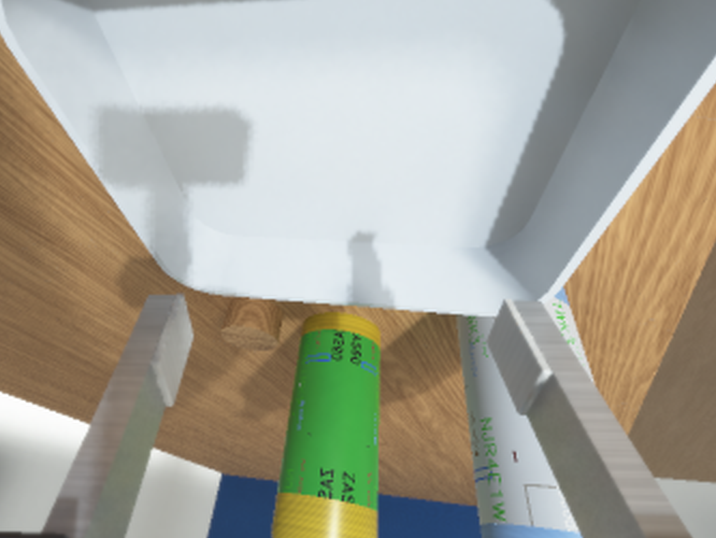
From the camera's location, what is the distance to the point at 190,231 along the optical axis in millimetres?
225

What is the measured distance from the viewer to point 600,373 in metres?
0.389

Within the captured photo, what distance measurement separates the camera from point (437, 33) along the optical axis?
0.446 feet

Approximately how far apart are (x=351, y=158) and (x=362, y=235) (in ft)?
0.201

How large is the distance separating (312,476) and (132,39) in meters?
0.267

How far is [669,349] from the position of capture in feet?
6.257

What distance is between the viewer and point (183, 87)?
0.503ft

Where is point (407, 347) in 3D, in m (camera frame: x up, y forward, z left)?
(-0.065, 0.379, -0.038)

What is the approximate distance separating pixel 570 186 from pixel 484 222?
2.06 inches

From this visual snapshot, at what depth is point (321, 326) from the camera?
12.93 inches

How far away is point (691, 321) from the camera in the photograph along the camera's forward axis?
1700 mm

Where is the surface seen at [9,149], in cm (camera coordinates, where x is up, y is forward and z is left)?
(6.8, 19.0, 20.2)

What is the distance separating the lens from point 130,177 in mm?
162
